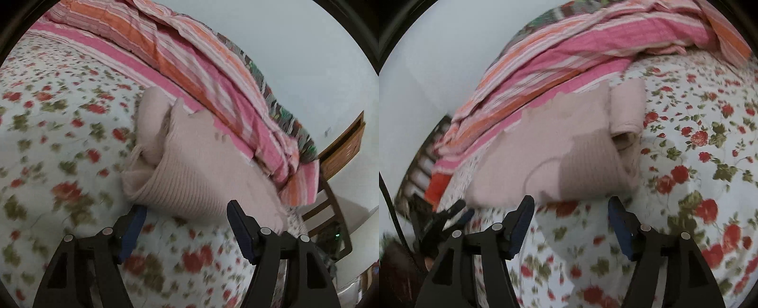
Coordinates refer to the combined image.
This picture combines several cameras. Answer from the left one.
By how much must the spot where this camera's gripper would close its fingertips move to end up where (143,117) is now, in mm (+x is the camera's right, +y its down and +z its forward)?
(-54, -94, 40)

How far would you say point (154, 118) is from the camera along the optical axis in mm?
172

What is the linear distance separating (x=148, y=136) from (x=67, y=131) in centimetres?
8.7

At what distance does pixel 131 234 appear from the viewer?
2.98 inches

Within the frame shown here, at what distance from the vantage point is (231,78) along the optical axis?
1.108ft

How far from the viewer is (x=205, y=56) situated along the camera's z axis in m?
0.298

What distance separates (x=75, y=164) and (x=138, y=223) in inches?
2.65

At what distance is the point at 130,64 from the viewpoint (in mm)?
264

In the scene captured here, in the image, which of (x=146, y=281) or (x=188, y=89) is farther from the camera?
(x=188, y=89)

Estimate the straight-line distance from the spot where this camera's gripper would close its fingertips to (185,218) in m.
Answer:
0.016

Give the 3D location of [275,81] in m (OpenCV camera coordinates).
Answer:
(0.425, -0.403, 0.521)

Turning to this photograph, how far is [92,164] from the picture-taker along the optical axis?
0.102 meters

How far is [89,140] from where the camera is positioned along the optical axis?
0.111 metres

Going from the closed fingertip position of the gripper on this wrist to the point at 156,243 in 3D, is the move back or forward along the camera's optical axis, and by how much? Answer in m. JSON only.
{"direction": "back", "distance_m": 0.030}

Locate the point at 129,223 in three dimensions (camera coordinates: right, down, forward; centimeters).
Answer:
(-3.6, 3.6, 7.9)

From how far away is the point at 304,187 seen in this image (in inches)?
20.69

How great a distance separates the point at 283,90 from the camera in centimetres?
54.4

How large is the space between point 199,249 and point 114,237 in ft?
0.292

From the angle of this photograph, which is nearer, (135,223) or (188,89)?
(135,223)

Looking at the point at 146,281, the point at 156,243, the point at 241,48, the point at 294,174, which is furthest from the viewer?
the point at 294,174

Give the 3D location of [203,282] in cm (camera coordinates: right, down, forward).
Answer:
(1.5, 10.9, 10.1)

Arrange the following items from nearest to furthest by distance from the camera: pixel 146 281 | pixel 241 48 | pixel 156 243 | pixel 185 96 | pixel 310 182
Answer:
pixel 146 281
pixel 156 243
pixel 185 96
pixel 241 48
pixel 310 182

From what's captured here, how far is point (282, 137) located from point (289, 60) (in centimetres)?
42.4

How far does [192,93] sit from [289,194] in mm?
628

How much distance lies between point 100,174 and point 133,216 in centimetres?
4.7

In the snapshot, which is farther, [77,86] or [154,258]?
[77,86]

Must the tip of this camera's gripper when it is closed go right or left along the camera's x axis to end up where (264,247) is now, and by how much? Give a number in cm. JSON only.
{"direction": "right", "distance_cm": 4.2}
